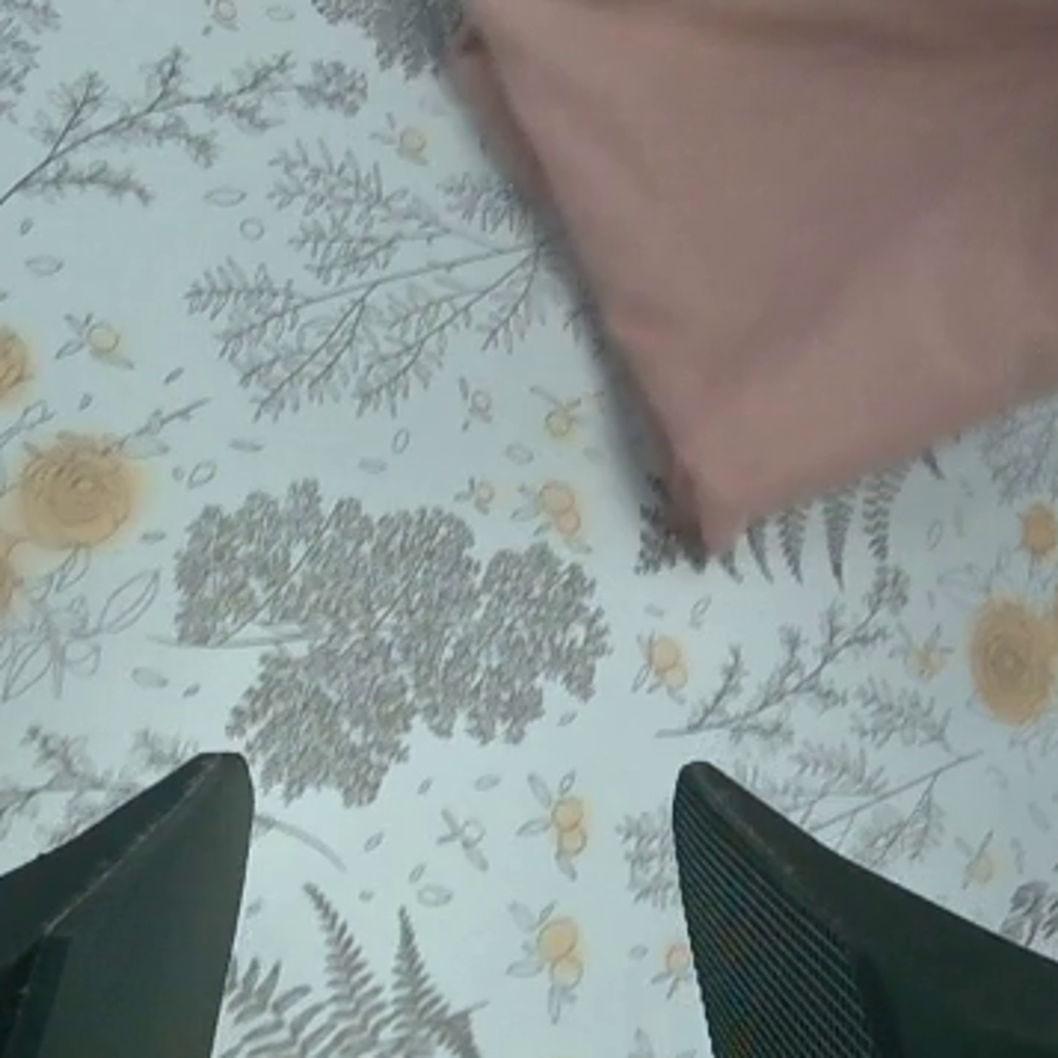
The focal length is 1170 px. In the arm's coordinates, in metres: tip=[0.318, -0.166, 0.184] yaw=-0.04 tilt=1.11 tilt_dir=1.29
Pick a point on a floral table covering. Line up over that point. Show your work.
Floral table covering: pixel (75, 383)
Where the gripper would land: (180, 818)
Gap right in the image ≈ -0.033 m
Gap up in the image ≈ 0.112 m
Image right, in the arm's axes = (cos(yaw), sin(yaw)) = (cos(-0.04), sin(-0.04)) = (0.999, -0.040)
Image up, in the arm's axes = (-sin(yaw), cos(yaw)) = (0.040, 0.999)
Move = gap right × image right + gap up × image up = -0.033 × (0.999, -0.040) + 0.112 × (0.040, 0.999) = (-0.028, 0.113) m
Target = tip + move = (0.318, -0.166) + (-0.028, 0.113) = (0.290, -0.053) m
Distance to move = √((-0.028)² + 0.113²) = 0.116 m
Lined up to begin with (within 0.02 m)? 0.116 ≥ 0.02, so no
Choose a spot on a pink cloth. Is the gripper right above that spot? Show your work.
Pink cloth: pixel (872, 188)
Where the gripper would land: (180, 818)
Gap right in the image ≈ 0.189 m
Gap up in the image ≈ 0.194 m
Image right, in the arm's axes = (cos(yaw), sin(yaw)) = (cos(-0.04), sin(-0.04)) = (0.999, -0.040)
Image up, in the arm's axes = (-sin(yaw), cos(yaw)) = (0.040, 0.999)
Move = gap right × image right + gap up × image up = 0.189 × (0.999, -0.040) + 0.194 × (0.040, 0.999) = (0.197, 0.186) m
Target = tip + move = (0.318, -0.166) + (0.197, 0.186) = (0.515, 0.020) m
Distance to move = √(0.197² + 0.186²) = 0.271 m
Lined up (within 0.02 m)? 0.271 ≥ 0.02, so no
